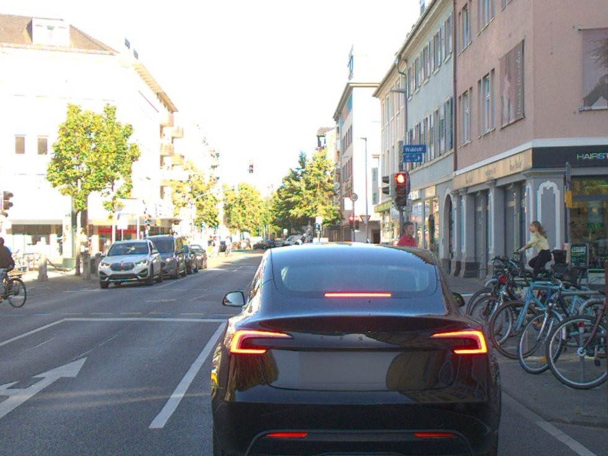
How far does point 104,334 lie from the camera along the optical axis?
16008mm

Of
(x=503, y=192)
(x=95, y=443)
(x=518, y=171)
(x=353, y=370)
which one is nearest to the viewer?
(x=353, y=370)

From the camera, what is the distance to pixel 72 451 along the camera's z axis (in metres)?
7.15

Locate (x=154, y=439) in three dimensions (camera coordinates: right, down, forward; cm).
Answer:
(-113, 152, 754)

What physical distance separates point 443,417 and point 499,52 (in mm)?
27274

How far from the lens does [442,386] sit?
5.70 metres

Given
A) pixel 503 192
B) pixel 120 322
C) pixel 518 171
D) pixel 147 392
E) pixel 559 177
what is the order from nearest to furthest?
1. pixel 147 392
2. pixel 120 322
3. pixel 559 177
4. pixel 518 171
5. pixel 503 192

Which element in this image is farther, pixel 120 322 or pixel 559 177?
pixel 559 177

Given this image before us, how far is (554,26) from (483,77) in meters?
7.30

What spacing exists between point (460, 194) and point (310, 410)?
3384 cm

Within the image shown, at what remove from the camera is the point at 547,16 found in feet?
89.4

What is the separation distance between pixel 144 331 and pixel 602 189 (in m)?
20.4

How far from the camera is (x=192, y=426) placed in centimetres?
822

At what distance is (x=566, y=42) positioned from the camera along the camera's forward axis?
27.1 m

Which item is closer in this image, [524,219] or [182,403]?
[182,403]

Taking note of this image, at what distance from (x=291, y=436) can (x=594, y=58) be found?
23276mm

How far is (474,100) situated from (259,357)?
1228 inches

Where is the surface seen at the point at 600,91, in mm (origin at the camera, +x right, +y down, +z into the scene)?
(7991, -3503, 26775)

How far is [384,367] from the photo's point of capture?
571 centimetres

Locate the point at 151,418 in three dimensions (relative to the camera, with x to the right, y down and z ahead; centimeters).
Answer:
(-130, 155, 856)

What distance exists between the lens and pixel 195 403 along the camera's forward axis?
9250 mm

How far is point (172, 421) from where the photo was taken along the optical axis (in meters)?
8.39

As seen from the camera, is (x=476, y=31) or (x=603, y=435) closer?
(x=603, y=435)
